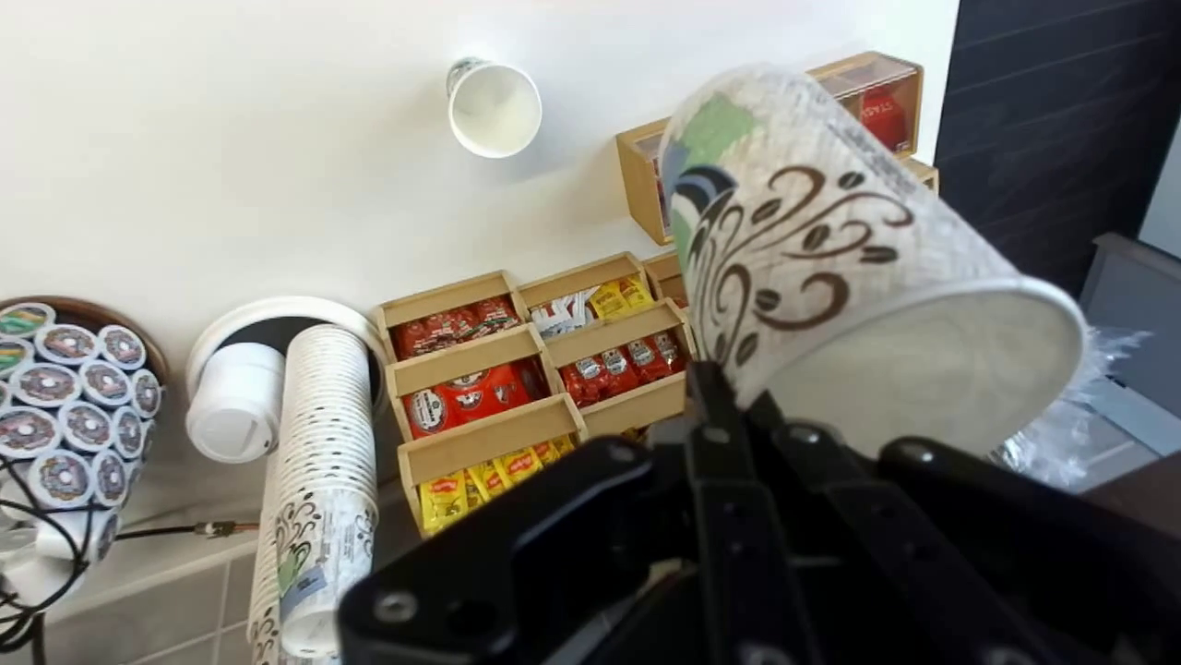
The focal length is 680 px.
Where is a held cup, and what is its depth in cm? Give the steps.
Location: (803, 217)
Edge pixels: (739, 407), (924, 187)
Size in the image = sqrt((924 - 739)^2 + (407 - 187)^2) = 287 px
Real size ≈ 6.4 cm
Depth = focal length * real size / size in the image = 680 * 6.4 / 287 = 15.2 cm
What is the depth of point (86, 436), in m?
0.592
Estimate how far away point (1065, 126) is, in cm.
230.8
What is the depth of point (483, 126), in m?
0.679
